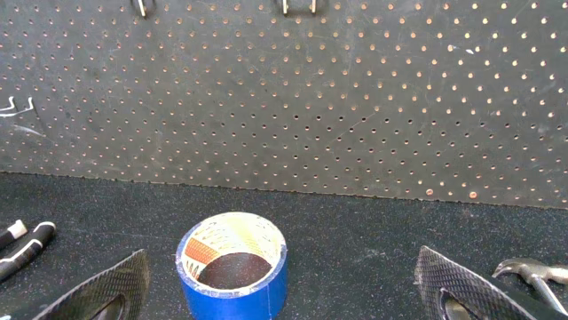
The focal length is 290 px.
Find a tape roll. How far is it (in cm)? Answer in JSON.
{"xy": [233, 232], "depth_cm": 28.2}
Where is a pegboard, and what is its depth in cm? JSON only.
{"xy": [391, 99], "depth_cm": 31.3}
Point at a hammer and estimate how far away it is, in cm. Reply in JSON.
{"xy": [535, 272], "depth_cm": 25.7}
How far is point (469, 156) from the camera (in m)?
0.330
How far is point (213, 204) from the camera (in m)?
0.365
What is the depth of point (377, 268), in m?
0.276
